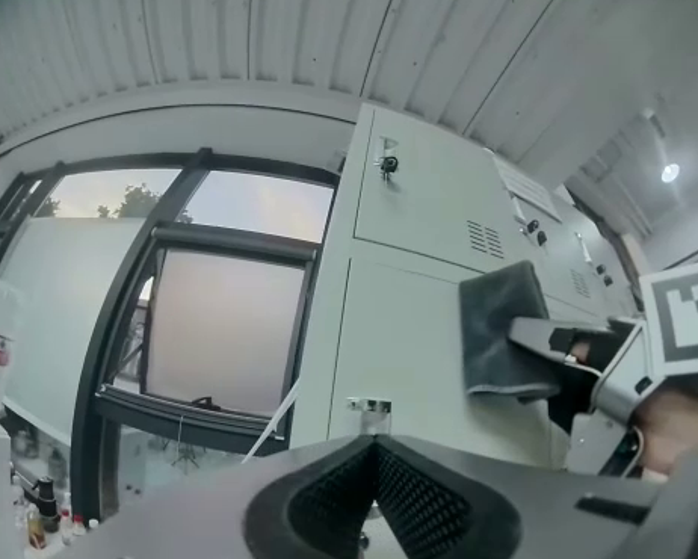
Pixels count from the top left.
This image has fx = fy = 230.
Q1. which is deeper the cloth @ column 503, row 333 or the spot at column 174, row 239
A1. The spot at column 174, row 239.

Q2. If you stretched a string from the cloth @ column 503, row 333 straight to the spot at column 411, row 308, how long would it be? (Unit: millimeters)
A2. ~100 millimeters.

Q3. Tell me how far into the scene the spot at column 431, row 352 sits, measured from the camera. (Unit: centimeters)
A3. ~21.9 centimeters.

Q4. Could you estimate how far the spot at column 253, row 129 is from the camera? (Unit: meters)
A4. ~1.333 meters.

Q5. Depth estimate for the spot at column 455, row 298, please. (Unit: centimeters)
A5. ~26.1 centimeters.

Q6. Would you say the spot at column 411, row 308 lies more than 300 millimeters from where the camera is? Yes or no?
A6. No.

